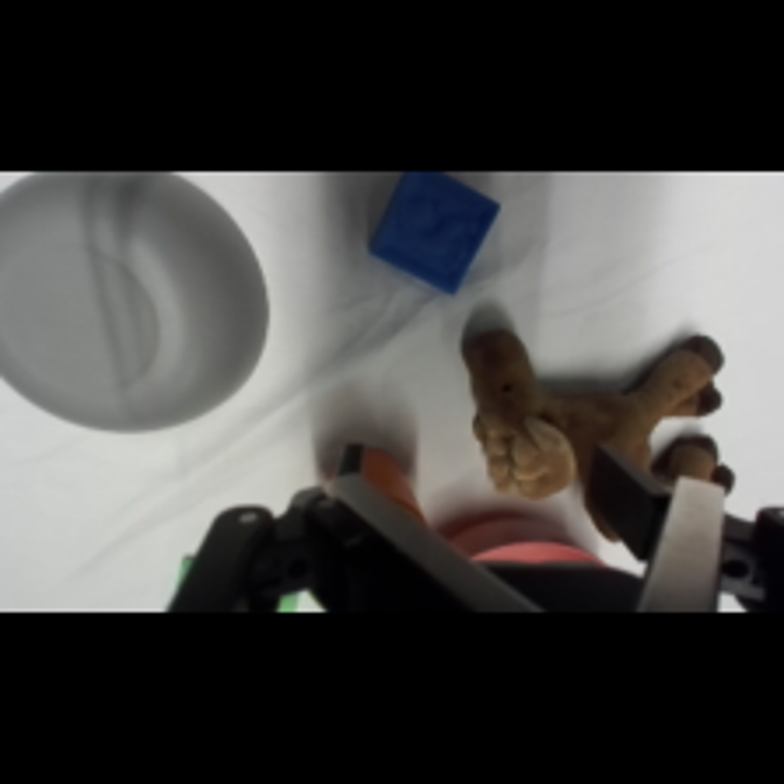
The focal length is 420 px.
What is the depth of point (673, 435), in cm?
34.5
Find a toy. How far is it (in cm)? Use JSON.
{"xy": [579, 421], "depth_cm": 28.5}
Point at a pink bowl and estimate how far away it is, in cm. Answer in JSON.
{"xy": [509, 526], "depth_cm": 33.2}
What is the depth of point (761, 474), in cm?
36.3
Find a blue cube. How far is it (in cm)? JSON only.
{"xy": [432, 229], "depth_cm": 23.9}
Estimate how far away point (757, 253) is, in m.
0.304
